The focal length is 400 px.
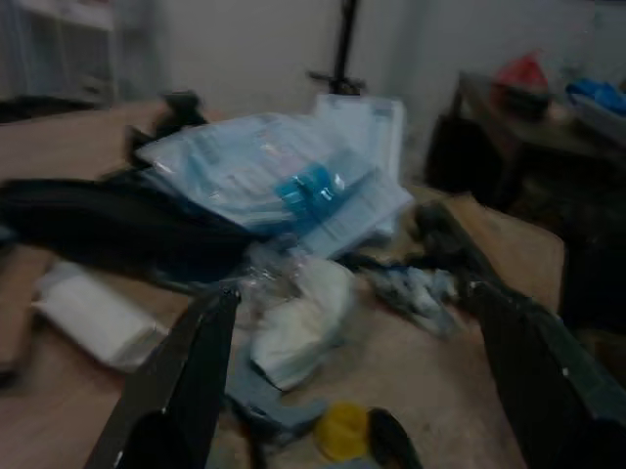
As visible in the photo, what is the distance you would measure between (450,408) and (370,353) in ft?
0.201

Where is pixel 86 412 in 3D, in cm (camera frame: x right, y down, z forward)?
(-12.7, 9.7, 22.1)

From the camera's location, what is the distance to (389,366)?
0.906ft

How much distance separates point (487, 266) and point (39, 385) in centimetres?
34.8

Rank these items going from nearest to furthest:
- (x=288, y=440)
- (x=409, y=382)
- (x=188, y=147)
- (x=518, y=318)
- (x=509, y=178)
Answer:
(x=518, y=318)
(x=288, y=440)
(x=409, y=382)
(x=188, y=147)
(x=509, y=178)

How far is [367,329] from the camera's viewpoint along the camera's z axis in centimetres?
30.3

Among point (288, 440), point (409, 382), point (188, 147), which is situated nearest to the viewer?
point (288, 440)

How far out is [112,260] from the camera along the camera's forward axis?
1.047 ft

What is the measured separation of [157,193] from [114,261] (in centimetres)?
7.0

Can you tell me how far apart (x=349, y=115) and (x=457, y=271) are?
0.763 feet

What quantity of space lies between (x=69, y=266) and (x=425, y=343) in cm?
26.8

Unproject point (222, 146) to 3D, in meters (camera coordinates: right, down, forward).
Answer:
(-0.089, -0.084, 0.374)

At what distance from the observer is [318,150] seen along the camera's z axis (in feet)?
1.308

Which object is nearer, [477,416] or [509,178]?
[477,416]

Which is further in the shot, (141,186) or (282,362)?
(141,186)

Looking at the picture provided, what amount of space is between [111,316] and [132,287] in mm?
65

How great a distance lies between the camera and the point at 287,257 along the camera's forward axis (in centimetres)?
31.4

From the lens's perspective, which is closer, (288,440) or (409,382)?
(288,440)

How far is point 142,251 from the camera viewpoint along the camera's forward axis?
0.309 m

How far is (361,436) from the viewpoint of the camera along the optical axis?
0.221 m

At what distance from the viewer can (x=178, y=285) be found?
308 mm

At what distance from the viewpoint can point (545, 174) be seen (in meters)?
0.951

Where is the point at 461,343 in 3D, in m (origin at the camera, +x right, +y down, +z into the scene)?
(0.107, 0.081, 0.306)
